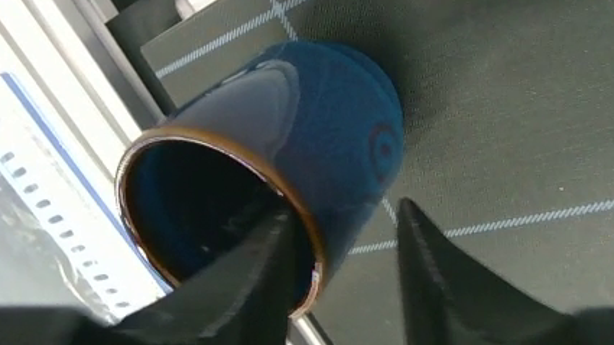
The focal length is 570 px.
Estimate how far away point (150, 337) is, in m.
0.067
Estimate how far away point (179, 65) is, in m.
0.234
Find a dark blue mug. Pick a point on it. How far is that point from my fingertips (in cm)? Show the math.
Where the fingertips would meet: at (345, 215), depth ≈ 14.9 cm
Dark blue mug: at (296, 132), depth ≈ 14.4 cm
Forward = object depth - fingertip depth = 14.4 - 14.9 = -0.5 cm
Right of the fingertips ≈ -1.2 cm
Down from the fingertips ≈ -2.2 cm
Total distance = sqrt(forward^2 + right^2 + down^2) = sqrt((-0.5)^2 + (-1.2)^2 + (-2.2)^2) = 2.6 cm
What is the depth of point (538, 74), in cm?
17.4
